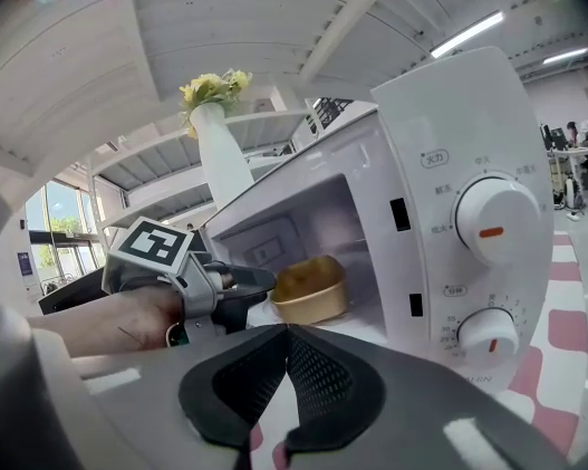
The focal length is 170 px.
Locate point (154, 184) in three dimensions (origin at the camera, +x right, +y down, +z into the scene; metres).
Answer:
(-1.439, -0.543, 1.417)

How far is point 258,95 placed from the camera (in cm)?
185.8

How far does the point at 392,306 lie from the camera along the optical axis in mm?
134

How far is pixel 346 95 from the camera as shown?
2411 mm

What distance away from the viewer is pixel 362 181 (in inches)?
4.73

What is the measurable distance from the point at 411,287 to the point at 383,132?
0.119 metres

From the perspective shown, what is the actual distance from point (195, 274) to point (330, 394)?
13.7 cm

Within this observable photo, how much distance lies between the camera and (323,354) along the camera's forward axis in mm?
69

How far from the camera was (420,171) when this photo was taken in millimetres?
72

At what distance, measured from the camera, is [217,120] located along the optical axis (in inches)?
11.58

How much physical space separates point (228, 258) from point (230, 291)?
170mm

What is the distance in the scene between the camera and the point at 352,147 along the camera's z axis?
116 mm

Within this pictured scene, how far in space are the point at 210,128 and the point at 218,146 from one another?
0.155 ft

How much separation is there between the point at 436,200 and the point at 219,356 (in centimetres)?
13.0

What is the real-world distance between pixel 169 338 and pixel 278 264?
35.1cm

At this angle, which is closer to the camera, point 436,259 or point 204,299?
point 436,259

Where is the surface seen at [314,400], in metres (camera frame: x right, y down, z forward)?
(0.012, 0.091, 0.069)

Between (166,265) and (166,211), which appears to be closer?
(166,265)

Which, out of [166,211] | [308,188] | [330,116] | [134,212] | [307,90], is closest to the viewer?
[308,188]

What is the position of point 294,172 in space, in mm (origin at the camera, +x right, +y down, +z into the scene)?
(0, -58, 153)

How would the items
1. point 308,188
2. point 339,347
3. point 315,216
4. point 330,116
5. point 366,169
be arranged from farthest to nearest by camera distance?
point 330,116 > point 315,216 > point 308,188 > point 366,169 > point 339,347

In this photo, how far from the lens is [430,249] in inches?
3.15

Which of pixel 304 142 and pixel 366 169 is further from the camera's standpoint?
pixel 304 142
